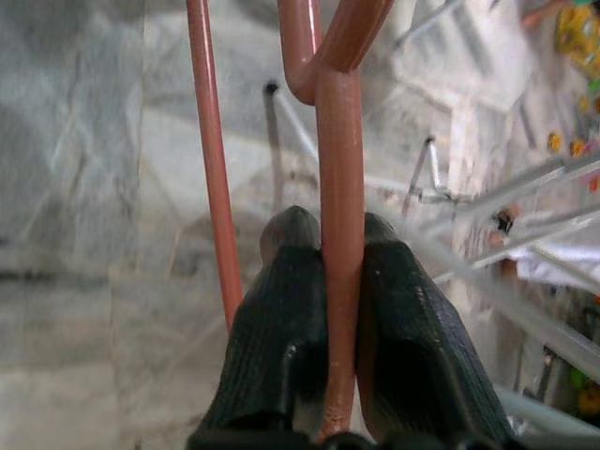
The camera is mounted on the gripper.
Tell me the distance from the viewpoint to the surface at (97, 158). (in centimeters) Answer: Roughly 67.8 centimeters.
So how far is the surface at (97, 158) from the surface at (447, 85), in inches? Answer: Roughly 41.2 inches.
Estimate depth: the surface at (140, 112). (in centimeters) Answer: Roughly 71.5 centimeters.
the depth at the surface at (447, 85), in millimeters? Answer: Roughly 1223 millimeters.
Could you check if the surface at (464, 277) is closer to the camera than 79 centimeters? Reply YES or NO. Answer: YES.
